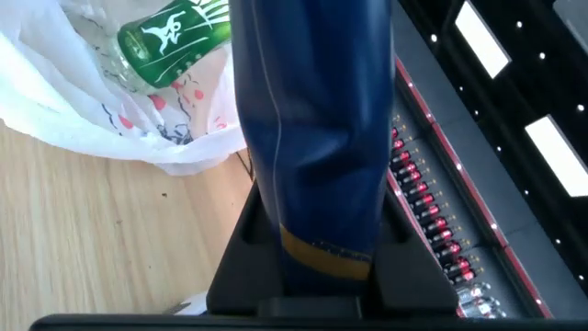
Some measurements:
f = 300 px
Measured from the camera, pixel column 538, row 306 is 1.633m away.
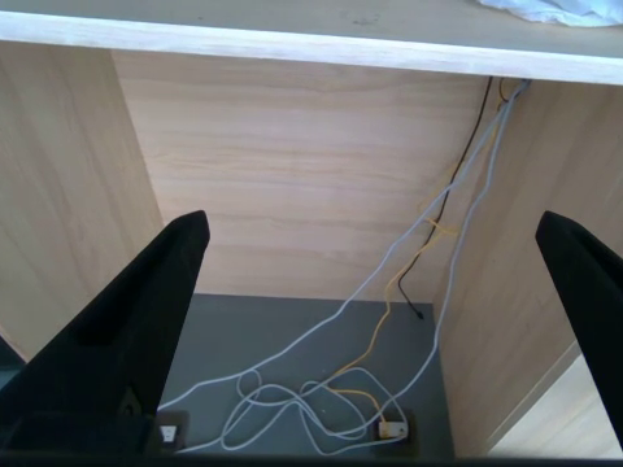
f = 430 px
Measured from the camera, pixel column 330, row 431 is 1.156m away.
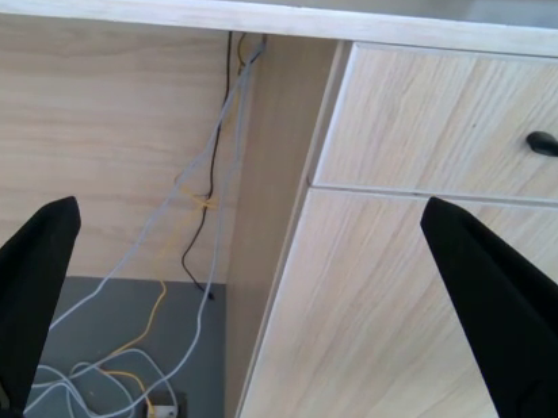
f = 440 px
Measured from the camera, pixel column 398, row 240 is 0.426m away.
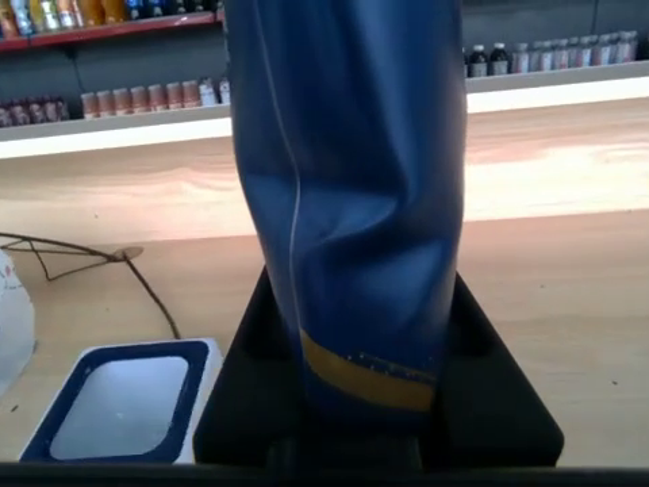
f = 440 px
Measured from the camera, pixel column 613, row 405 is 0.316m away.
